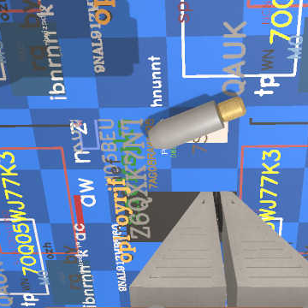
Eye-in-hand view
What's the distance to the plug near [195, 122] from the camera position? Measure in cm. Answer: 25.2 centimeters
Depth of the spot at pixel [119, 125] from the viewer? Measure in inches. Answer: 10.7 inches
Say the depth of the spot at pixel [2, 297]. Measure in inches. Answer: 13.4 inches
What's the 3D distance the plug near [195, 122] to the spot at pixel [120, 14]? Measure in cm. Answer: 6.7 centimeters
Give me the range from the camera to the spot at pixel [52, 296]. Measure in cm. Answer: 33.7 centimeters
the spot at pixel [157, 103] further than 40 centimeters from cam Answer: no
